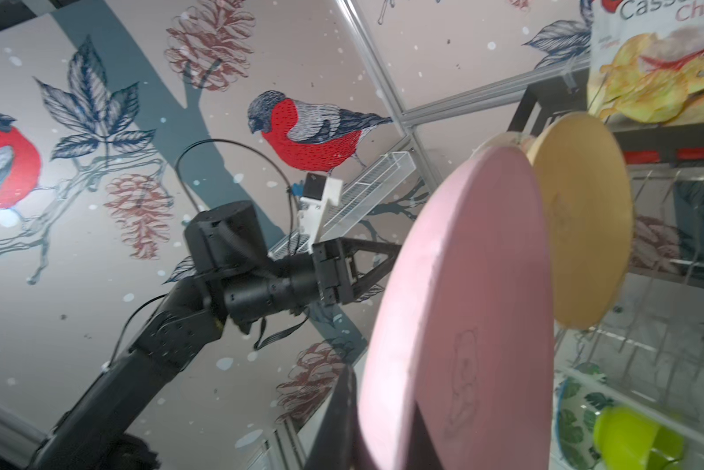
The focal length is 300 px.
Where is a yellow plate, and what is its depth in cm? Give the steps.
Location: (575, 155)
Endpoints: (569, 114), (602, 315)
Span in the image = √((602 - 569)² + (315 - 114)²) = 204 px
Actual span ≈ 19.6 cm
Depth = focal length · actual span / span in the image = 300 · 19.6 / 204 = 28.8 cm
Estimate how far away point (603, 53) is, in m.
0.385
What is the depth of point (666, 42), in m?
0.328
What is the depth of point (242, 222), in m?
0.309
